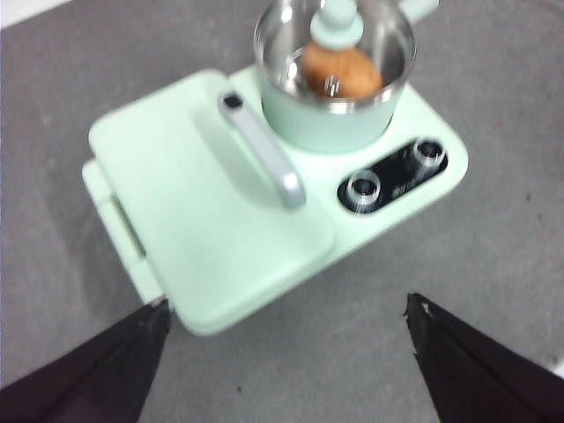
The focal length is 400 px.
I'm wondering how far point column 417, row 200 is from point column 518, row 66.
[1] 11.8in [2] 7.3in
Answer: [1] 11.8in
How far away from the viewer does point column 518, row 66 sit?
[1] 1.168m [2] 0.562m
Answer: [2] 0.562m
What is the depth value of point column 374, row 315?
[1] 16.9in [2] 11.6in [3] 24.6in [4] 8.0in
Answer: [1] 16.9in
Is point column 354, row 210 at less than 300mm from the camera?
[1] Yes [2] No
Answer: [2] No
